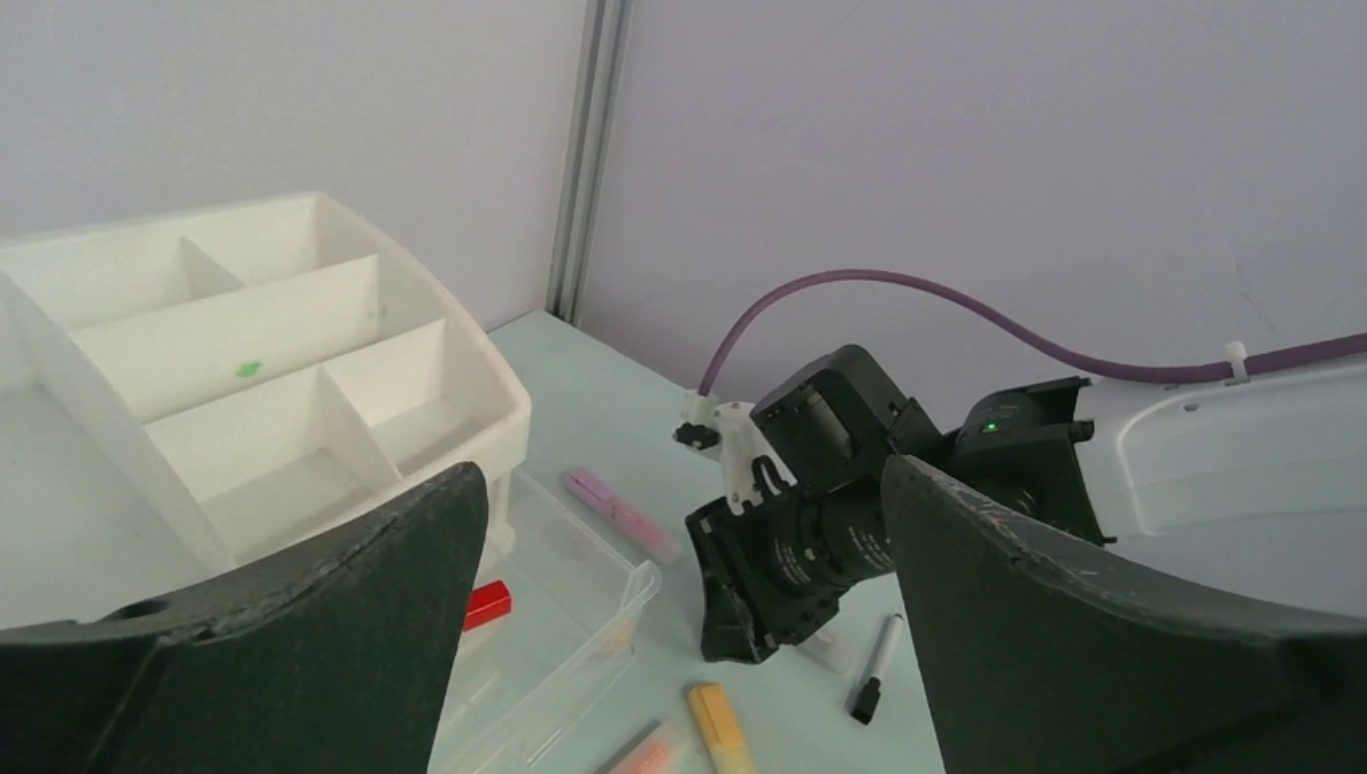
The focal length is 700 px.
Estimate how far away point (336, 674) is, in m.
0.087
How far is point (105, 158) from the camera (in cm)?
37.2
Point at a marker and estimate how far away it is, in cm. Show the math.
Location: (581, 482)
Edge pixels: (568, 472), (676, 557)
Size in the image = sqrt((676 - 568)^2 + (557 - 472)^2) = 137 px
Real size ≈ 11.6 cm
Depth = focal length * real size / size in the image = 700 * 11.6 / 137 = 59.3 cm
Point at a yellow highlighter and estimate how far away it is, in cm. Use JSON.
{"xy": [714, 716], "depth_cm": 44.3}
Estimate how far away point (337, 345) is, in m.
0.330
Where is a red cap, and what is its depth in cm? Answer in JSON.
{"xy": [490, 600], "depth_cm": 31.6}
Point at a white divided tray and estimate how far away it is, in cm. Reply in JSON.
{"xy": [273, 399], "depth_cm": 26.4}
